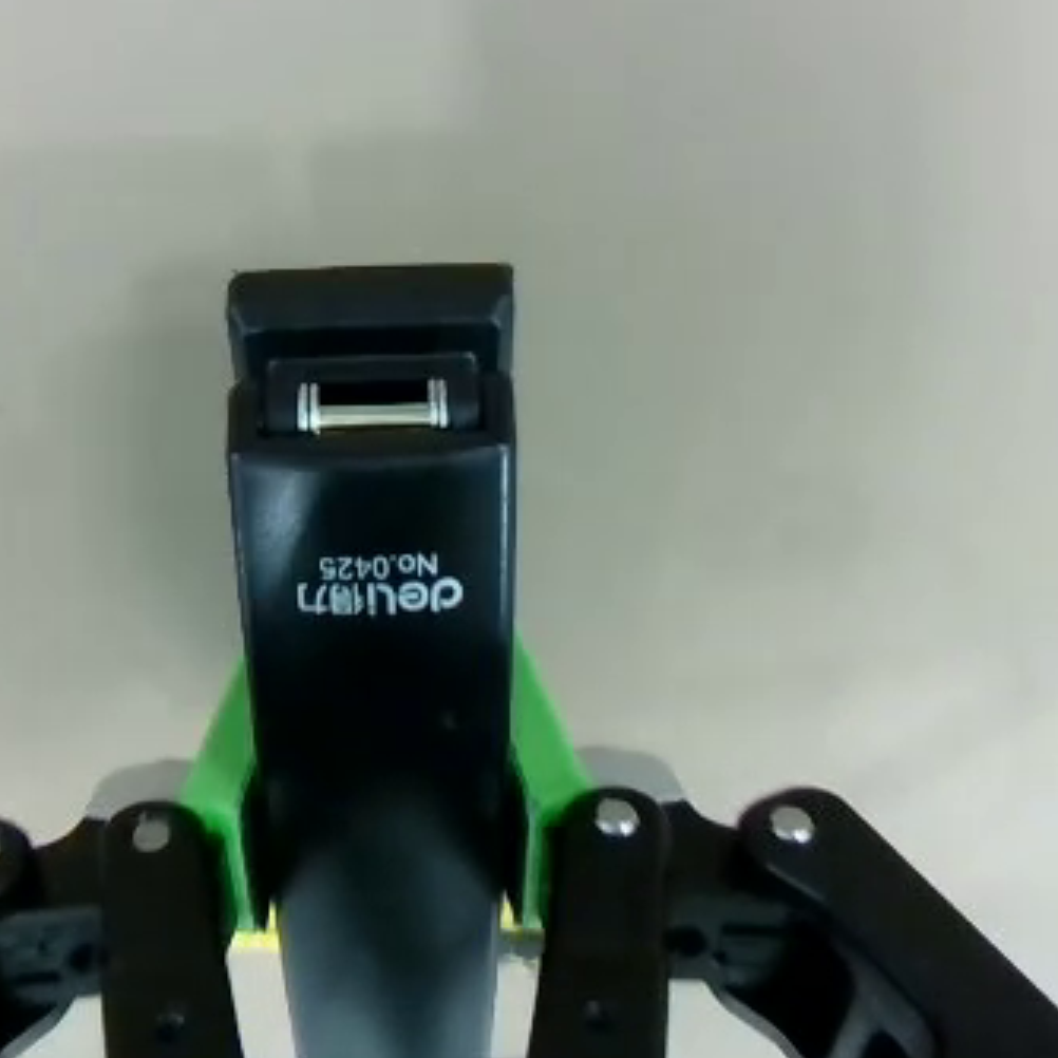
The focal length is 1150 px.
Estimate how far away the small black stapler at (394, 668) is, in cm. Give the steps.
Physical size ≈ 2.8 cm
Edges: (237, 674), (513, 665)
Size in the image = √((513 − 237)² + (674 − 665)²) = 276 px
Depth = focal length × physical size / size in the image = 1150 × 2.8 / 276 = 11.7 cm
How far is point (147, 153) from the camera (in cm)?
15.8
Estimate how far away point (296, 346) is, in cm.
11.3
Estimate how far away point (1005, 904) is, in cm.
27.3
